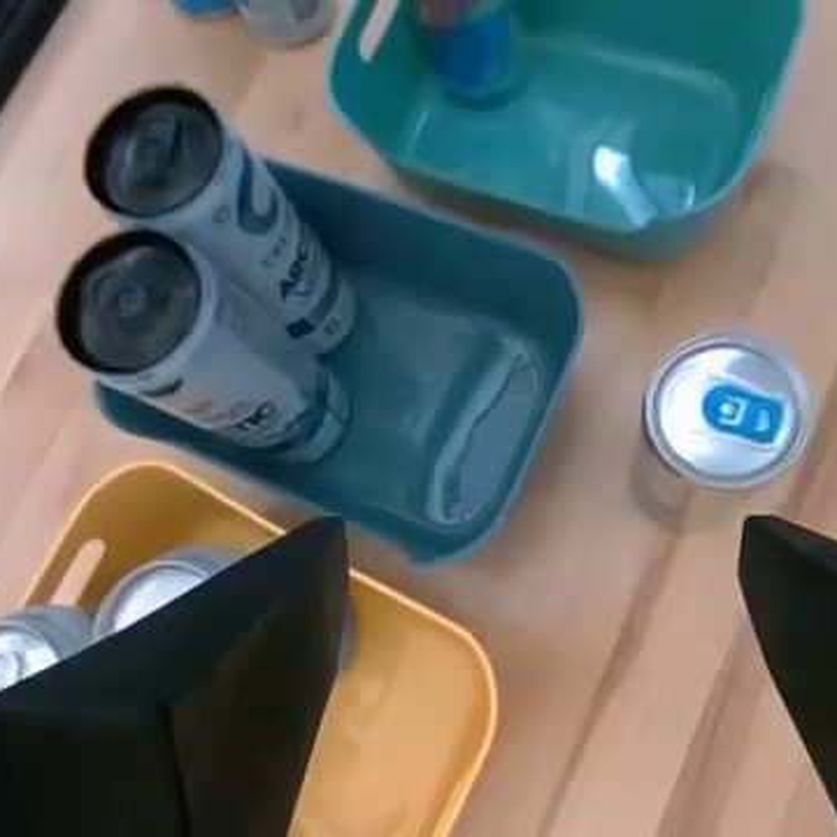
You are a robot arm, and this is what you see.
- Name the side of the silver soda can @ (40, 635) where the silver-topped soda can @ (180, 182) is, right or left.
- right
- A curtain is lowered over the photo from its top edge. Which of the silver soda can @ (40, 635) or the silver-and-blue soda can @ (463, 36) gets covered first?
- the silver-and-blue soda can
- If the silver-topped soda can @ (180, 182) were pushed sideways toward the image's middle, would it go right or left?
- right
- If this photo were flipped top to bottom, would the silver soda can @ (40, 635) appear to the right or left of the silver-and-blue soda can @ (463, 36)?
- left
